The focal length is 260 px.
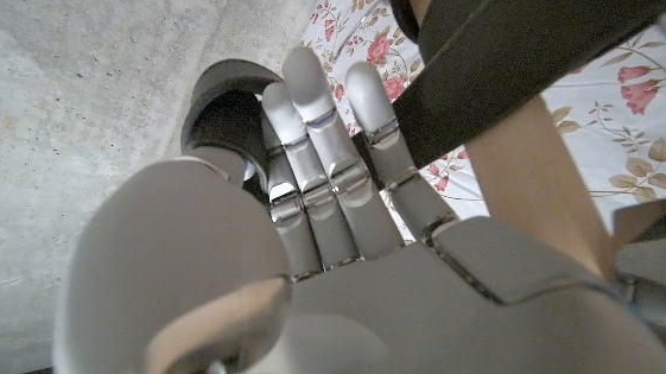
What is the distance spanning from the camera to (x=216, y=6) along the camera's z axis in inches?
27.05

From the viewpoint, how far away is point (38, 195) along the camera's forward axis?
61.7cm

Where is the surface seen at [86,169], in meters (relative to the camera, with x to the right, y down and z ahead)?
(-0.664, -0.044, 0.659)

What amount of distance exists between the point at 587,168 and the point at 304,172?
41.5 centimetres

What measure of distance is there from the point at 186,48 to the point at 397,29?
0.535 metres

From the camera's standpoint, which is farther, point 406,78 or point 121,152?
point 121,152

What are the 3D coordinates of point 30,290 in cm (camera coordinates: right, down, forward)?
(-89.7, 28.1, 70.4)

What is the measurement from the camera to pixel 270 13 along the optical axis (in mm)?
783

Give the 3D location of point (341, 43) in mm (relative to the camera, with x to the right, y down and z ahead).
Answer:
(18, -334, 684)

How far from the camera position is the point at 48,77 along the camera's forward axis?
0.539m

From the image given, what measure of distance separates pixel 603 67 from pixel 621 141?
9.5 centimetres

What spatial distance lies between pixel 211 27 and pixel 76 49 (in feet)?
1.004

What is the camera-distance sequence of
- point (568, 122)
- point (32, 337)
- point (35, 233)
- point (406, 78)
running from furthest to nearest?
1. point (32, 337)
2. point (35, 233)
3. point (406, 78)
4. point (568, 122)

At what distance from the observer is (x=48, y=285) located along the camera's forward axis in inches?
28.71

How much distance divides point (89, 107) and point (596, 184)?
973 mm

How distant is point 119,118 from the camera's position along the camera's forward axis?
0.656 meters

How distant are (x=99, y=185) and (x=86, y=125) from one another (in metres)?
0.166

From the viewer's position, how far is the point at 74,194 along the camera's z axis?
26.25 inches

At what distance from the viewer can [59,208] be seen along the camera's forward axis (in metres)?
0.660

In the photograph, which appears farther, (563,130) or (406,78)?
(406,78)

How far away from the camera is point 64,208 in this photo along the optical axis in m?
0.667

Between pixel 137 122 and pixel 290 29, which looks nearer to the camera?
pixel 137 122

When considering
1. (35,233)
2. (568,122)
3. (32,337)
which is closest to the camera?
(568,122)
